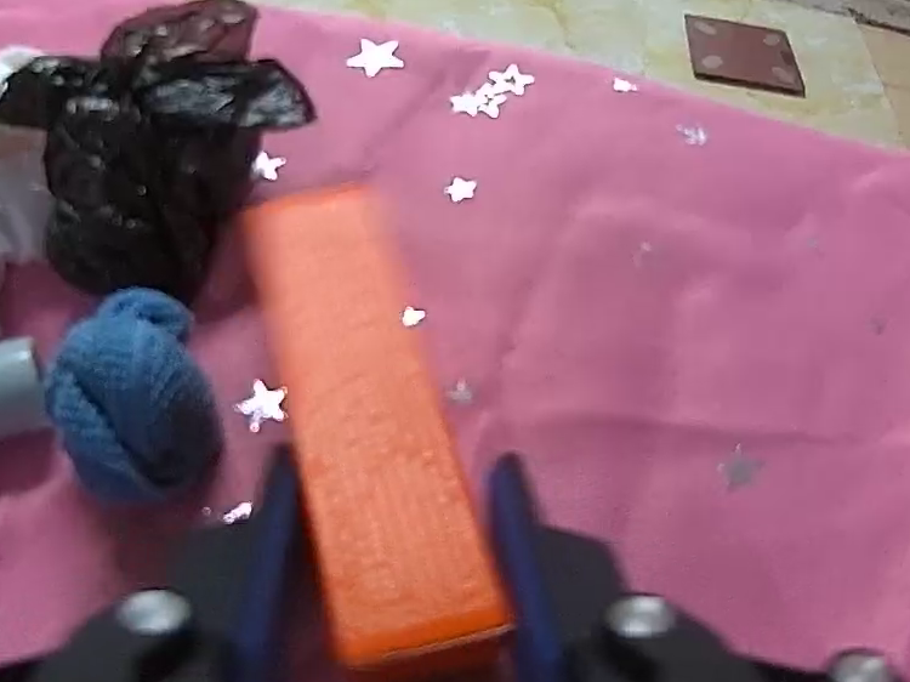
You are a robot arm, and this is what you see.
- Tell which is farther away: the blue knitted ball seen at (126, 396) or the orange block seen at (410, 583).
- The blue knitted ball is the more distant one.
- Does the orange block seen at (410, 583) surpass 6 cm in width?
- nope
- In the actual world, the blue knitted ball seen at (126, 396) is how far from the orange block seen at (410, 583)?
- They're about 5.5 cm apart.
